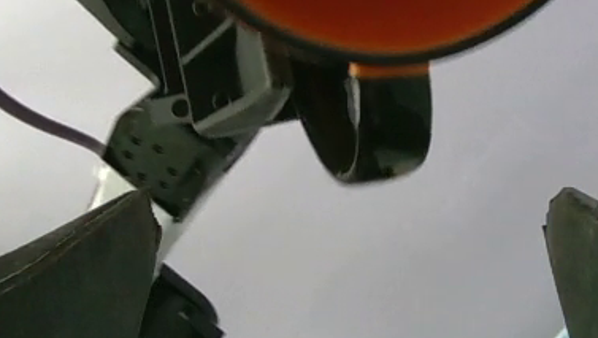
Camera-wise, the point at [84, 248] or the point at [122, 146], which is closer?
the point at [84, 248]

camera distance: the point at [463, 202] less than the point at [186, 143]?
nope

From this vantage point, how far off is the point at [73, 94]? In inches, please. No need to be exact.
34 inches

For this image, determine the depth of the point at [278, 80]. In inches, please. No need to be exact.
6 inches

How far is the point at [463, 202] from the point at [73, 94]? In inches, please. No need to be exact.
20 inches

What distance is there between the point at [451, 78] and the point at [186, 143]? In inches, please. No need to be exact.
22 inches

Using depth, how far is the point at [84, 248] from the point at [122, 146]? In inches, please. No need to be exact.
10 inches

